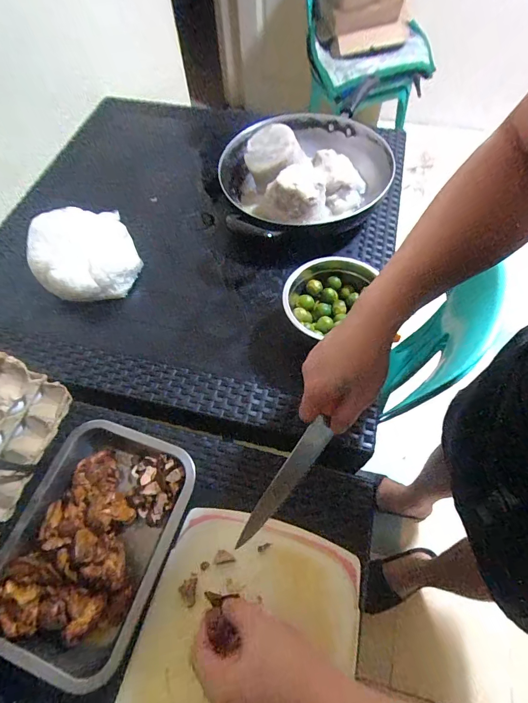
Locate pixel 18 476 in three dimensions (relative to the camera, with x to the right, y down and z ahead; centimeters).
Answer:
(-32.6, 16.6, 48.2)

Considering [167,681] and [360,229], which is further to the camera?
[360,229]

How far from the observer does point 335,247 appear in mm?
682

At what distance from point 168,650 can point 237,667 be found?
13.0 cm

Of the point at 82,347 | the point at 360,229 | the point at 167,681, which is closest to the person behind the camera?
the point at 167,681

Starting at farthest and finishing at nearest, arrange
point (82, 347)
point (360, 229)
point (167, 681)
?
point (360, 229) → point (82, 347) → point (167, 681)

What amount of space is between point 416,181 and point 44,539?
204.1cm

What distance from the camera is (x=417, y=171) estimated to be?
1.87m

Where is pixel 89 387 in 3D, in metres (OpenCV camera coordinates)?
(-0.272, 0.056, 0.565)

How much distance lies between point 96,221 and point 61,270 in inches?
4.46

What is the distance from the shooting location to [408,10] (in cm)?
151.7

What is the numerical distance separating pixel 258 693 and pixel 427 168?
2168 mm

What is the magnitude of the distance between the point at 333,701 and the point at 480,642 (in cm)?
111.7

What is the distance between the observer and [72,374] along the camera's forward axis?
582 millimetres

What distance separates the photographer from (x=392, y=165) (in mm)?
713

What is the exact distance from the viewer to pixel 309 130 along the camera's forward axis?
0.80m

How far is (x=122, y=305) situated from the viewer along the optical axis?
0.64 meters

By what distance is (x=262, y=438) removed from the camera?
0.52 m

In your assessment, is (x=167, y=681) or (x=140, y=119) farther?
(x=140, y=119)

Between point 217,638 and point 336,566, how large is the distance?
0.16 m

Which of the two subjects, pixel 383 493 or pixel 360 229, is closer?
pixel 360 229

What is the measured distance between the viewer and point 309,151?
0.79 m

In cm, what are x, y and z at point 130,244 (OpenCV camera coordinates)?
(-23.9, -19.2, 64.9)
